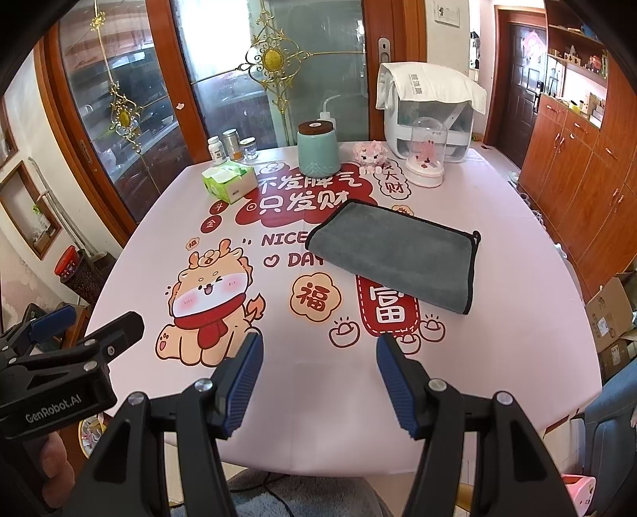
> What is the true 3D distance from the worktop at (497,238) to the spot at (513,275)? I need it in inches. Roughly is fine.
approx 4 inches
> What is the true 3D distance from the spot at (500,173) to the spot at (495,208)? I need it in inches. Roughly is fine.
approx 89 inches
> What is the true 3D distance from the spot at (503,297) to the spot at (259,306)? I need it in inches. Roughly is fine.
approx 17 inches
> What is the true 3D distance from the spot at (403,255) to the spot at (229,230)? I need it in inches. Roughly is fine.
approx 15 inches
> distance camera the worktop at (497,238)
I need it in inches. Roughly is fine.
Around 17 inches.
